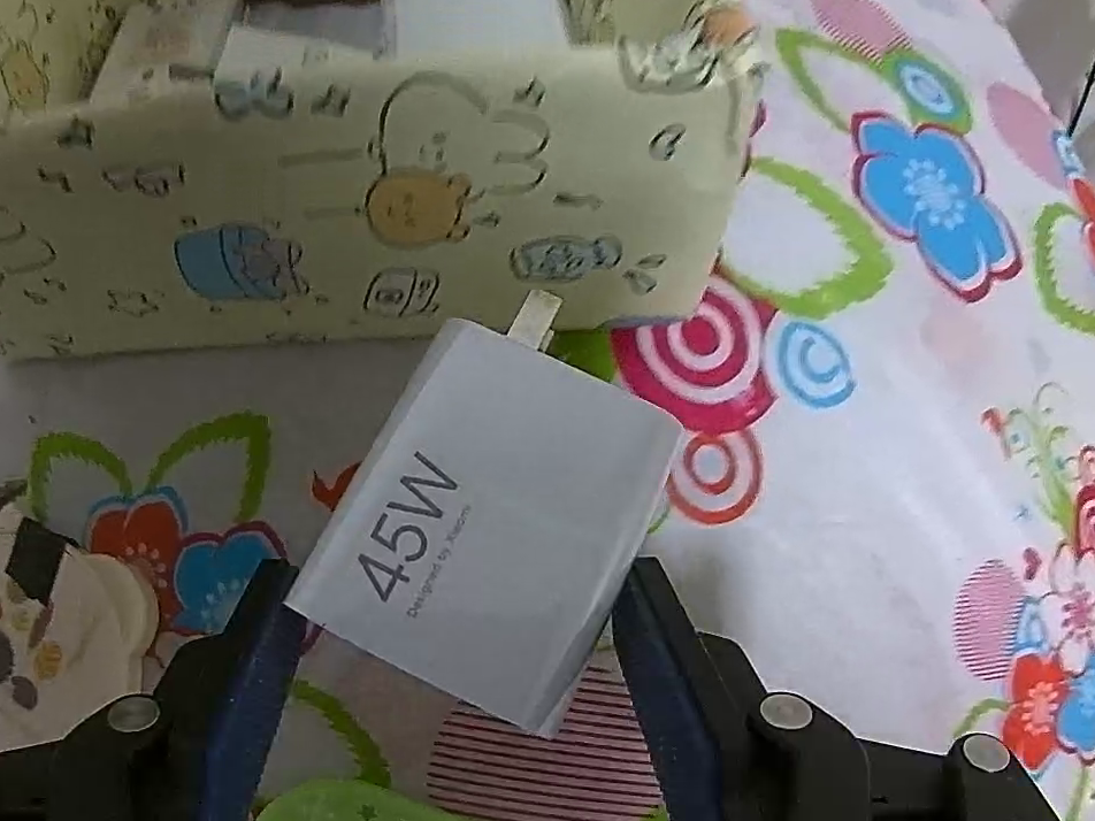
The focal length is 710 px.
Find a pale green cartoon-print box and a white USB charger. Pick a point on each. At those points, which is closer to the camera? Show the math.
Pale green cartoon-print box: at (339, 198), depth: about 12.6 cm
White USB charger: at (474, 555), depth: about 9.9 cm
Compare the depths: 9.9 < 12.6
Closer to the camera: white USB charger
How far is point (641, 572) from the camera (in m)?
0.102
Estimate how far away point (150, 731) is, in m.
0.070
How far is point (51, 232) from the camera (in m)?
0.127
